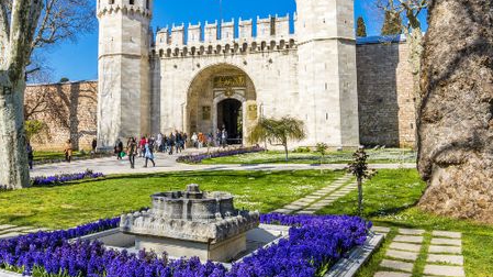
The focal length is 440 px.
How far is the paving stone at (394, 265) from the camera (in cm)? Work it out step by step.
Edges: (381, 262), (413, 268)
True size ≈ 32.6 cm
Size in pixels = √((413 − 381)² + (268 − 262)²) = 33 px
Depth = focal length × true size ÷ size in pixels = 440 × 32.6 ÷ 33 = 434.7 cm
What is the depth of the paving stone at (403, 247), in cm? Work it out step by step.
Edges: (389, 244), (420, 248)
True size ≈ 35.7 cm
Size in pixels = √((420 − 389)² + (248 − 244)²) = 31 px
Depth = focal length × true size ÷ size in pixels = 440 × 35.7 ÷ 31 = 506.7 cm
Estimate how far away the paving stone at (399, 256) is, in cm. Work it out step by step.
Edges: (385, 252), (417, 257)
True size ≈ 34.3 cm
Size in pixels = √((417 − 385)² + (257 − 252)²) = 32 px
Depth = focal length × true size ÷ size in pixels = 440 × 34.3 ÷ 32 = 471.6 cm
